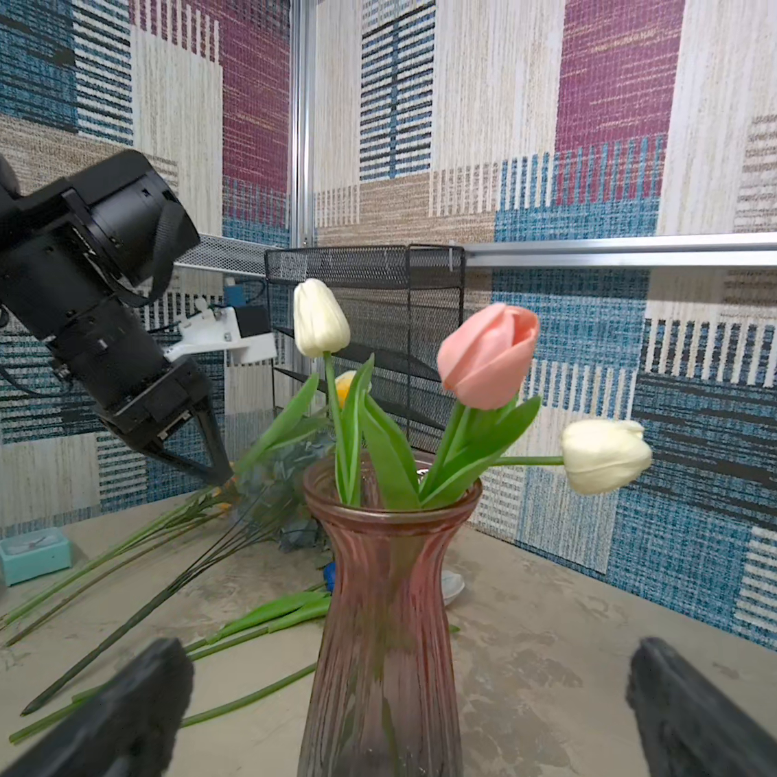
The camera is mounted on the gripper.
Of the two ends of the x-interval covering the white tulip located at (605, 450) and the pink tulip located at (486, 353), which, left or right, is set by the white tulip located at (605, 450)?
right
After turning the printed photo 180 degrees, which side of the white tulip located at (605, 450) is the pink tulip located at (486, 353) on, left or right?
right
